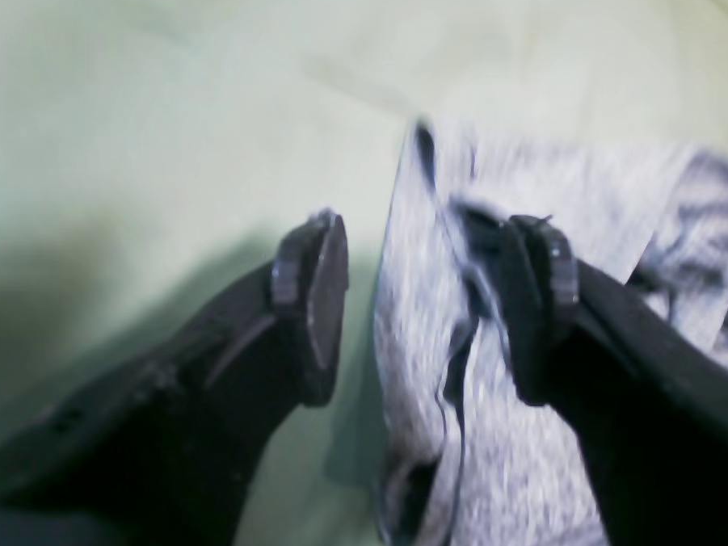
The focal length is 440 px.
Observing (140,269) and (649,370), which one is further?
(140,269)

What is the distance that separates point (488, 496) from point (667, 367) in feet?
0.332

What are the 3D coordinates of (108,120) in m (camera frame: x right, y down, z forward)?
(-0.079, -0.048, 0.151)

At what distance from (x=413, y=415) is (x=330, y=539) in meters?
0.045

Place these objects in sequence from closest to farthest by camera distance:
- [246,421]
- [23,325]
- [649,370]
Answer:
[649,370] < [246,421] < [23,325]

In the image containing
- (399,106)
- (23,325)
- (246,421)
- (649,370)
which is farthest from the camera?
(399,106)

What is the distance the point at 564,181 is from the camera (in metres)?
0.202

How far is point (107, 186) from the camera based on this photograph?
146mm

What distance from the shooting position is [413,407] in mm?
148

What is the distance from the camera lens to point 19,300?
133 mm

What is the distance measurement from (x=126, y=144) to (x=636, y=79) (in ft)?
0.885

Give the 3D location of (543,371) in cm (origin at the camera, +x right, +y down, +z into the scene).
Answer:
(3.5, 1.9, 8.1)

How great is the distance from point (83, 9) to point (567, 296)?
0.176 meters

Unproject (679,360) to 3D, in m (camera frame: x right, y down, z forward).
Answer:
(0.046, 0.013, 0.058)

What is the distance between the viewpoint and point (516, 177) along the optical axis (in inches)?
7.63

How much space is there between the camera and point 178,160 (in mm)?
154

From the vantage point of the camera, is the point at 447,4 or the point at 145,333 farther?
the point at 447,4

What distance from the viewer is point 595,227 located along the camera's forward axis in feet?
0.650

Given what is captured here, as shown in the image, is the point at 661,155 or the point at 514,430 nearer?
the point at 514,430

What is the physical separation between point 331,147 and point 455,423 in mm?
111

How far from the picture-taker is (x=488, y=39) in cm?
21.0

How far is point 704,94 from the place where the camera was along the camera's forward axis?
0.273 meters

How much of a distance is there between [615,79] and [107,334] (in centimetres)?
27.5
